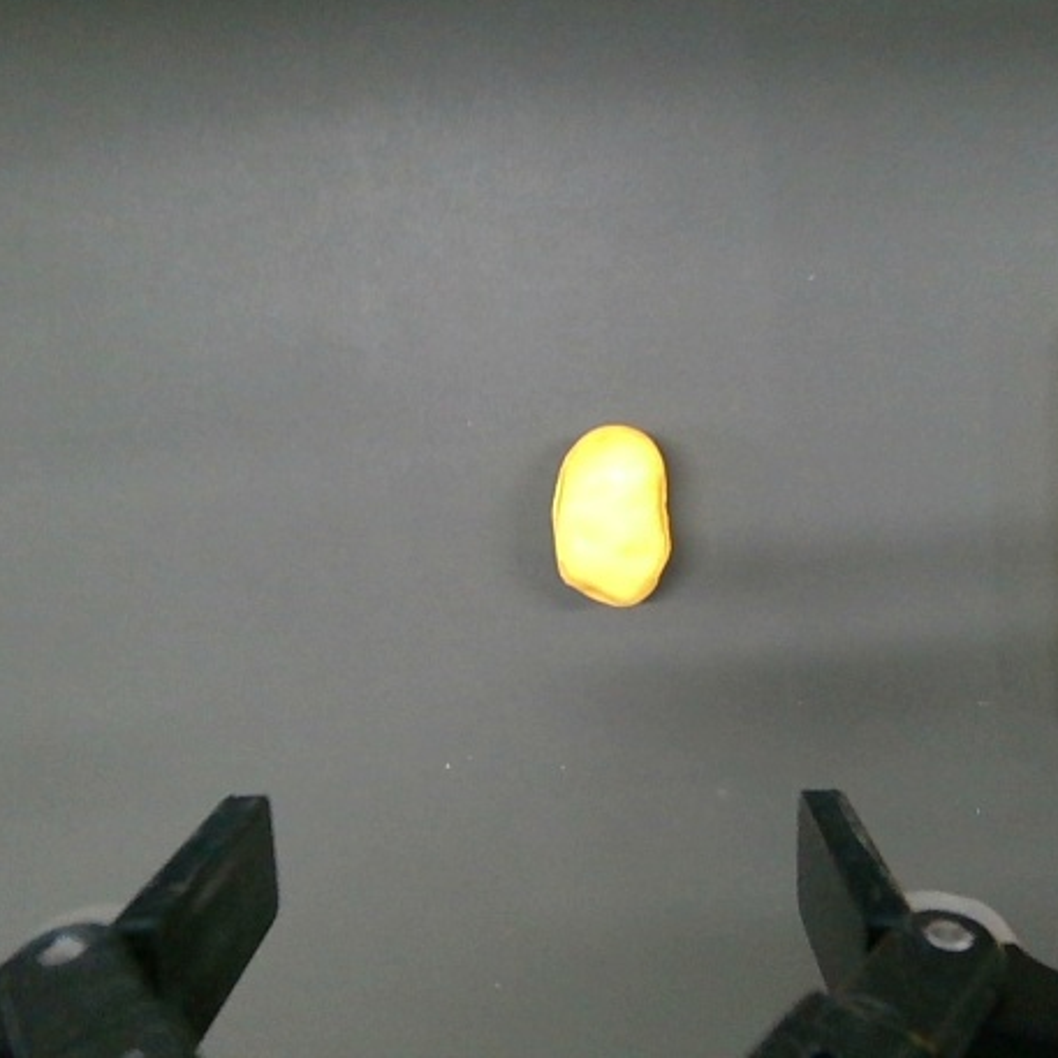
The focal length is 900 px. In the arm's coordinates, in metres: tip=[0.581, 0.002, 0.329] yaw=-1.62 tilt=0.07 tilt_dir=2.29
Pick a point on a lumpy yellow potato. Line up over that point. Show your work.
Lumpy yellow potato: at (612, 519)
Going straight down, the gripper lands at: (602, 560)
Gap right in the picture: about 0.006 m
Gap up in the picture: about 0.020 m
Picture right, in the arm's axes = (cos(yaw), sin(yaw)) = (cos(-1.62), sin(-1.62)) = (-0.049, -0.999)
Picture up, in the arm's axes = (-sin(yaw), cos(yaw)) = (0.999, -0.049)
Move = gap right * picture right + gap up * picture up = 0.006 * (-0.049, -0.999) + 0.020 * (0.999, -0.049) = (0.020, -0.007) m
Target = tip + move = (0.581, 0.002) + (0.020, -0.007) = (0.601, -0.005) m
Length of the move = sqrt(0.020^2 + (-0.007)^2) = 0.021 m
Lined up before moving (within 0.02 m)? 0.021 >= 0.02, so no
